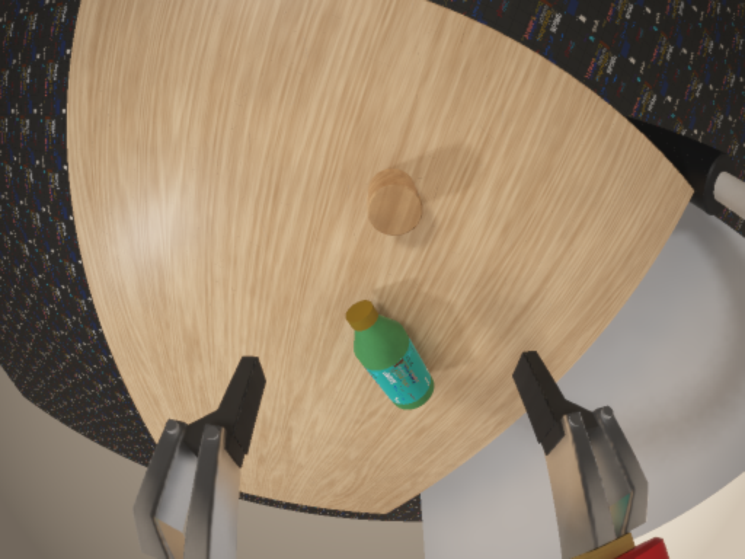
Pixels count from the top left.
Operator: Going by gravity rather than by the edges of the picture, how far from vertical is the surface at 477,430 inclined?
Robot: around 90°
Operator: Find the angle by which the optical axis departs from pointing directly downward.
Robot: around 35°
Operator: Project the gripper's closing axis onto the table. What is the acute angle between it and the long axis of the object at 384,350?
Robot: around 64°
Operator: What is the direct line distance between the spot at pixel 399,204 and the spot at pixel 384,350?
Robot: around 14.7 cm
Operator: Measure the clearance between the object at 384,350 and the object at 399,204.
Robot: around 8.5 cm
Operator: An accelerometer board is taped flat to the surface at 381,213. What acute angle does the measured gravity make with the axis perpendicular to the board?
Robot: around 0°
